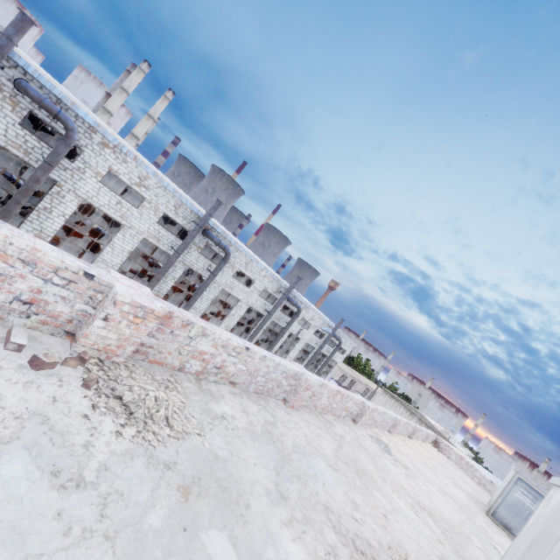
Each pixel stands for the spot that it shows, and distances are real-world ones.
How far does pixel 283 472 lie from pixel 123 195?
39062 millimetres

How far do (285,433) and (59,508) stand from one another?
380 centimetres

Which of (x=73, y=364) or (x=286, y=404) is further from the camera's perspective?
(x=286, y=404)

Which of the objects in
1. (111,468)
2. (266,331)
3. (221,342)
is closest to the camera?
(111,468)

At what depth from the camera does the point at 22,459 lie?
1825 millimetres

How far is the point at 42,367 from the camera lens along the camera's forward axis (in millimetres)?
2535

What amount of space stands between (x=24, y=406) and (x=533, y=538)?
6.08 m

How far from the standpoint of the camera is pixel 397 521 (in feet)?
16.5

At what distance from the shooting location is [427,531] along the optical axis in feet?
18.3

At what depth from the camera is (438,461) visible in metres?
16.0

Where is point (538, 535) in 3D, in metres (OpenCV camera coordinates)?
(3.33, 3.29, 3.60)

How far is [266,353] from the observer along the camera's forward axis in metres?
5.54

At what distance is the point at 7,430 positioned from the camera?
1918mm

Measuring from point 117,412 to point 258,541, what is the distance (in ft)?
5.80

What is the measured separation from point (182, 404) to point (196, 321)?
113cm

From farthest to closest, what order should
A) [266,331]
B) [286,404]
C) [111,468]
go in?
[266,331], [286,404], [111,468]

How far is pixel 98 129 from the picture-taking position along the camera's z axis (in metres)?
17.3

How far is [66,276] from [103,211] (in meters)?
20.1

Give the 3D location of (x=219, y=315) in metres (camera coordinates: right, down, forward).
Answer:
(-10.21, 5.95, 47.03)

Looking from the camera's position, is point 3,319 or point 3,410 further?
point 3,319

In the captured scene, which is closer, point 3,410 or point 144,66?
point 3,410

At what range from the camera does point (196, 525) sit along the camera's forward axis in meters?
2.27

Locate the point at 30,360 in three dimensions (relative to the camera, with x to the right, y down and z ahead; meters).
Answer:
(-2.24, 0.73, 2.51)
